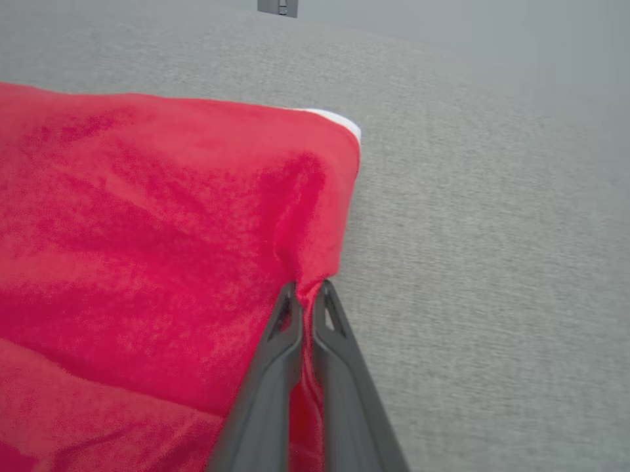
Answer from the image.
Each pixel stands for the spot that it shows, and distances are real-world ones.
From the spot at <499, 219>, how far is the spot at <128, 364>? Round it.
~18 cm
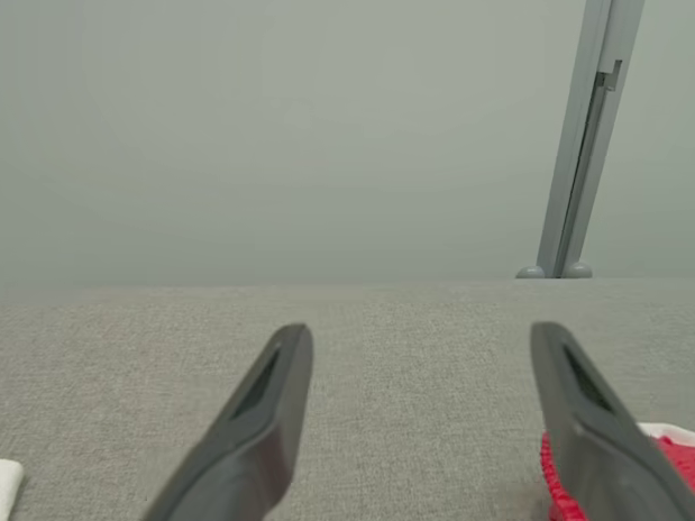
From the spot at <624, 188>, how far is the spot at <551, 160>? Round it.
~12 cm
